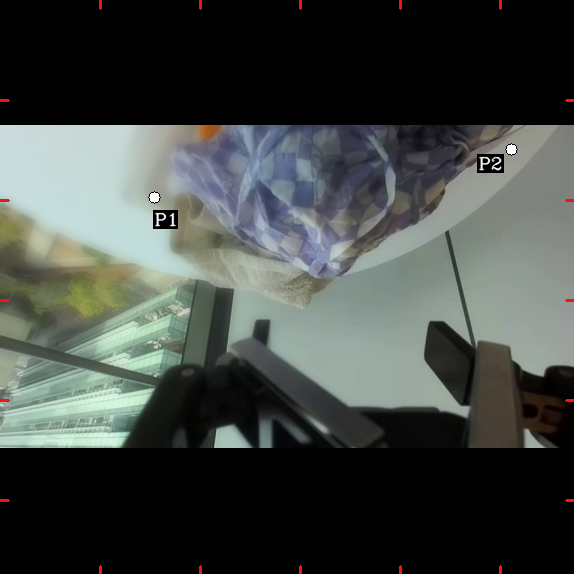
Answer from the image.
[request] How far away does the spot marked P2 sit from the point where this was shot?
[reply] 50.6 centimetres
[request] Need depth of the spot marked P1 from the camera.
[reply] 42.5 centimetres
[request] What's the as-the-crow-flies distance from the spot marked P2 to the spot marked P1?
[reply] 53.1 centimetres
